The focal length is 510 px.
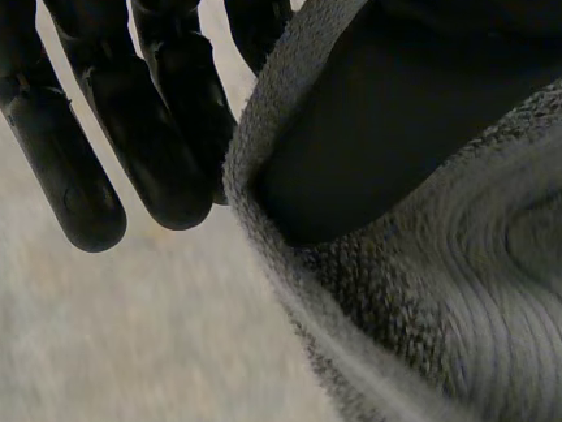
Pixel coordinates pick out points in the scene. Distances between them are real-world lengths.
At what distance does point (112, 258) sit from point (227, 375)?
19.7 cm

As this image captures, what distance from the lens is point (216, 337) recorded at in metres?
0.606

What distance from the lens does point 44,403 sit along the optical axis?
1.843 ft

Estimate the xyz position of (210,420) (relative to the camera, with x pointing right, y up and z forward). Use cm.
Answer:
(-8.4, -24.8, 58.9)

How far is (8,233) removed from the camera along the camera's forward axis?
1.914 feet

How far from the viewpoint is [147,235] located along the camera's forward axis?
61.2cm

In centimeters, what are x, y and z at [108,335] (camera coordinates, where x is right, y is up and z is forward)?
(-20.5, -14.8, 58.6)

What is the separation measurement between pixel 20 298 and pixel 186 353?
20.7cm

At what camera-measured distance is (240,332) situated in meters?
0.611

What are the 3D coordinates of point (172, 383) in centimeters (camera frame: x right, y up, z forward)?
(-12.9, -20.5, 58.9)

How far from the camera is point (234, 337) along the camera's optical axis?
60.9cm

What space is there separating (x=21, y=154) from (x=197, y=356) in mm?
324

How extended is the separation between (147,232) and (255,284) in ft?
0.480

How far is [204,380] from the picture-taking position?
0.595m

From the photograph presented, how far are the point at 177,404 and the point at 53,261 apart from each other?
22.5 cm

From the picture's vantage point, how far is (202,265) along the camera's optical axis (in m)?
0.617

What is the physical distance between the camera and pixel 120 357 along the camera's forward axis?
1.916 feet

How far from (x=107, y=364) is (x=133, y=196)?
203 mm
